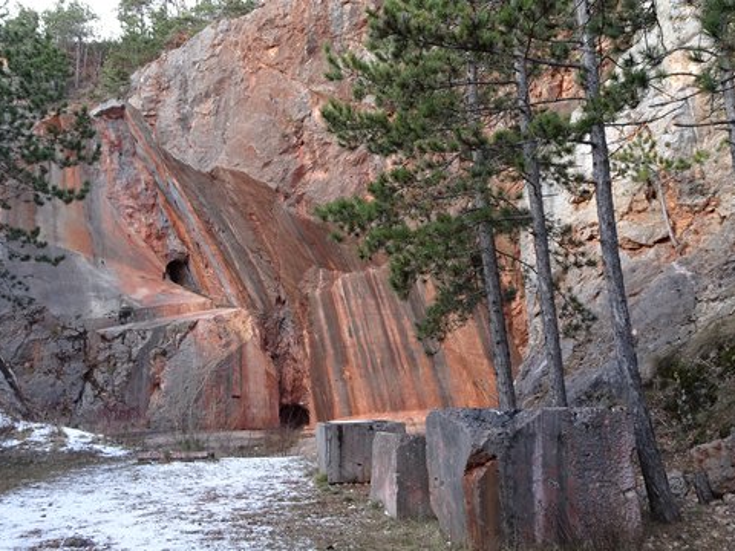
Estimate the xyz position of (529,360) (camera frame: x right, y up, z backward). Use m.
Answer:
(4.32, -2.28, -20.21)

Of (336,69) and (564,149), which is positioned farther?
(336,69)

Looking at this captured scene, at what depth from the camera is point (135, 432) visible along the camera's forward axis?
21078 mm

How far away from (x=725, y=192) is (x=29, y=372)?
20188 millimetres

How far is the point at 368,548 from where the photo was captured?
6.95 metres

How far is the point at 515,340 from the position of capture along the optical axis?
2533 cm

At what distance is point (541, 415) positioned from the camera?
6.63 metres

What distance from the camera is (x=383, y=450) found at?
912 cm

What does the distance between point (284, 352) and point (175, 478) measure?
13.1 metres

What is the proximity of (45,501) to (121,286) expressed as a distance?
15.5m

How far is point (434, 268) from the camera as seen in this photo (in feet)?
45.2

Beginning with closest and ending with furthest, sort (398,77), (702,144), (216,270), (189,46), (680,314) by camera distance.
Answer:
1. (398,77)
2. (680,314)
3. (702,144)
4. (216,270)
5. (189,46)

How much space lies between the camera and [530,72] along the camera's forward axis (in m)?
11.6

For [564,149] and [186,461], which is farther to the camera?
[186,461]

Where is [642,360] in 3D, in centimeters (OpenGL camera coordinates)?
(506, -157, -1402)

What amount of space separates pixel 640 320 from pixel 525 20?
918 cm

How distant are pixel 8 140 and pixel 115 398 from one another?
9.46 meters

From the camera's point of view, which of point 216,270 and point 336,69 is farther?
point 216,270

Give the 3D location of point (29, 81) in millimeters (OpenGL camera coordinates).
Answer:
(-7494, 4302, -16152)

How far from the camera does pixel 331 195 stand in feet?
102

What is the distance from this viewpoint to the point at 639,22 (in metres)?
8.85

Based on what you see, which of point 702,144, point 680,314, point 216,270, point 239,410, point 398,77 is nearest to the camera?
point 398,77

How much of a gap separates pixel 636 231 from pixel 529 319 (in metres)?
4.77
